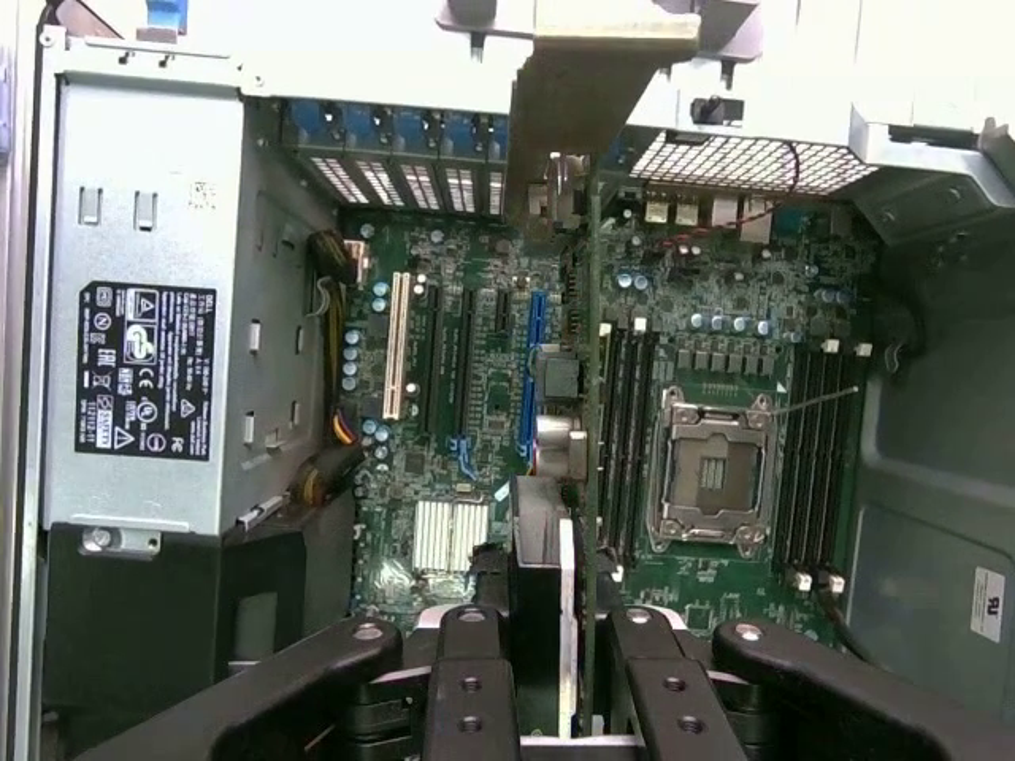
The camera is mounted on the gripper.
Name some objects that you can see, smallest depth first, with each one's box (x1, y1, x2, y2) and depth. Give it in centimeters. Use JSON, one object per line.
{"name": "metal computer case", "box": [5, 24, 1015, 758], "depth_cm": 32.0}
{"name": "green motherboard", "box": [343, 206, 877, 641], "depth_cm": 37.3}

